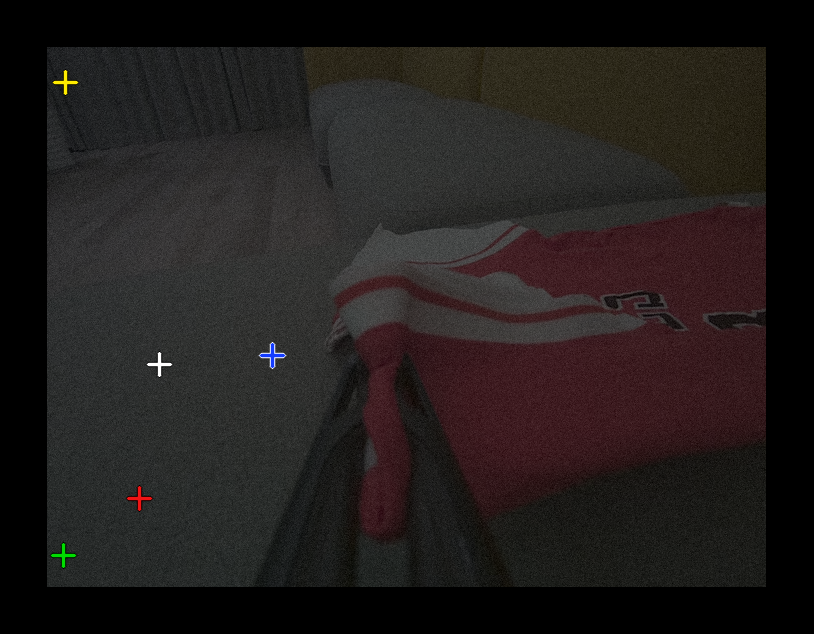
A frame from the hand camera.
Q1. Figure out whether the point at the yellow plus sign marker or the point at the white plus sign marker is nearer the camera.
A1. point at the white plus sign marker

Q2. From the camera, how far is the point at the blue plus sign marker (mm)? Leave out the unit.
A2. 215

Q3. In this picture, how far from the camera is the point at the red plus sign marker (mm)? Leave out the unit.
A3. 144

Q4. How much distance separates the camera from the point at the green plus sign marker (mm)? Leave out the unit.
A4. 125

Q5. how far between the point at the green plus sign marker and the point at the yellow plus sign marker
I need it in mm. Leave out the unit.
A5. 3966

